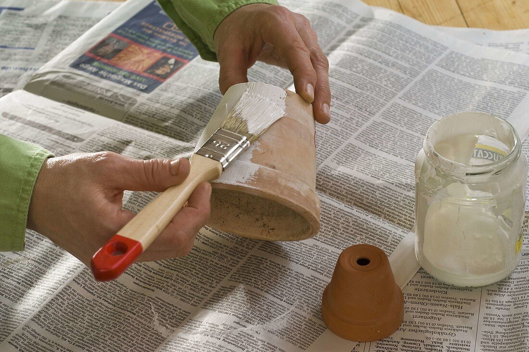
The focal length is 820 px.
By real-world size, the winner out of the paintbrush and the small terracotta pot at (270, 177) is the paintbrush.
